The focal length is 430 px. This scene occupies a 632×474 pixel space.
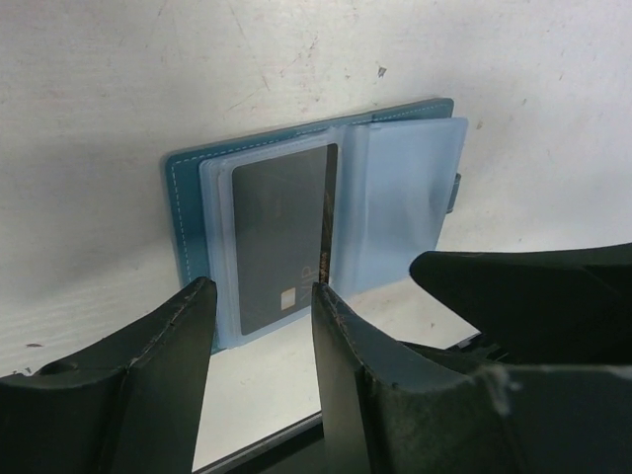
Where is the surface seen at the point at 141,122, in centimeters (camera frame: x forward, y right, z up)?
(14.3, -6.0, 3.9)

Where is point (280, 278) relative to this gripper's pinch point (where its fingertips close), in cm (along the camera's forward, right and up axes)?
(5.5, 0.2, -0.1)

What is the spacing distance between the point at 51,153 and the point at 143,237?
4.5 centimetres

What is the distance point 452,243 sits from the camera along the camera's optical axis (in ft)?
1.006

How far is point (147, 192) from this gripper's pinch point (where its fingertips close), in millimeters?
57

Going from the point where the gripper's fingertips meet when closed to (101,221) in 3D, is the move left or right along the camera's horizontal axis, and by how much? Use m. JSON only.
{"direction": "left", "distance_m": 0.059}

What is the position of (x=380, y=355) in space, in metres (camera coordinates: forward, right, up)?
(0.083, 0.012, -0.023)

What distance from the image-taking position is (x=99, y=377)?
0.061 m

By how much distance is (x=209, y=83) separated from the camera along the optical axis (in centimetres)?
15.2

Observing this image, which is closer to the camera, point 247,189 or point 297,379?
point 247,189

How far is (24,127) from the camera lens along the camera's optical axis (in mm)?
121

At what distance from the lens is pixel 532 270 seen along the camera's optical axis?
173 millimetres

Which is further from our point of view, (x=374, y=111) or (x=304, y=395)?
(x=304, y=395)

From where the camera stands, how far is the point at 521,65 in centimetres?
26.5

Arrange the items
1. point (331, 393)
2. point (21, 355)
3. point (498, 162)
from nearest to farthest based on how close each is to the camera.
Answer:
point (331, 393)
point (21, 355)
point (498, 162)

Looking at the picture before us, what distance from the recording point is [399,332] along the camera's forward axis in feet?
1.038

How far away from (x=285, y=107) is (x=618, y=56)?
29.4cm

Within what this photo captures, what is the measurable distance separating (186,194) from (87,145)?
3.9 centimetres

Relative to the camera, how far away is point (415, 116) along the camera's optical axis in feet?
0.725

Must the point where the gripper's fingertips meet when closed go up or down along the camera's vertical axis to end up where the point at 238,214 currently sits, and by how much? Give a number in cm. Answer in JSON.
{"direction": "up", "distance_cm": 2.8}

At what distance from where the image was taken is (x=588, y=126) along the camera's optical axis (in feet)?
1.164

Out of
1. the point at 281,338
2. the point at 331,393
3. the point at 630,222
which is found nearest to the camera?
the point at 331,393

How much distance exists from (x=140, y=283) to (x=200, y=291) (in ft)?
0.190

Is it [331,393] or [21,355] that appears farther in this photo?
[21,355]

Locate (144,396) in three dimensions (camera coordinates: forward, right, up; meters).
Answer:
(0.071, -0.030, -0.028)

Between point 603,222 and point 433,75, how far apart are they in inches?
14.11

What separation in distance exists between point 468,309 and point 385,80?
111 mm
